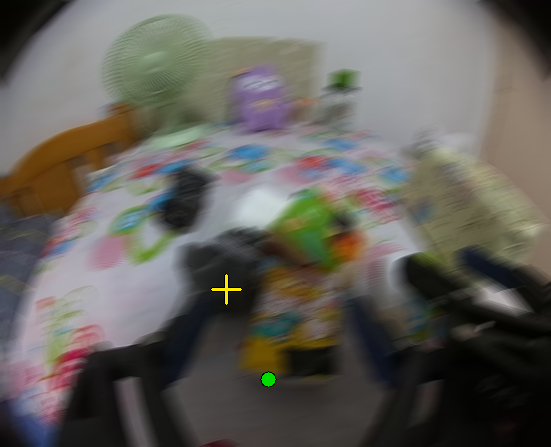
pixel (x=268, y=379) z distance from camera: 10.1 centimeters
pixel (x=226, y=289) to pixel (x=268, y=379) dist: 6.1 centimeters
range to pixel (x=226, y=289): 12.7 centimeters
